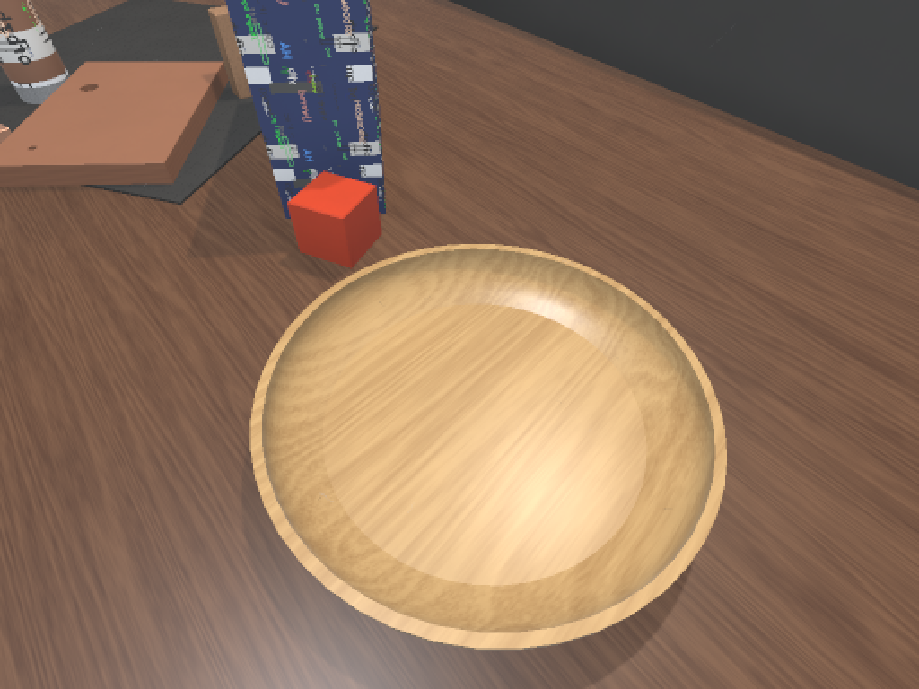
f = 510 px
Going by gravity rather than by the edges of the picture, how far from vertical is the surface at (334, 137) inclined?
0 deg
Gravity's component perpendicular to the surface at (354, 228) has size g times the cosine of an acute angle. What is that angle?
89 deg
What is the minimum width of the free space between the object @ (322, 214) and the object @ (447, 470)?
3.6 centimetres
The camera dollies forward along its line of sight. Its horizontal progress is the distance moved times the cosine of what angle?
49 deg
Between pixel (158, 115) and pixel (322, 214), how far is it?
24.4 centimetres
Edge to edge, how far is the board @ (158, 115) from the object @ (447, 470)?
21.4 centimetres
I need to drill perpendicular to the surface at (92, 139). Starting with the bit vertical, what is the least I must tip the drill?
0 deg
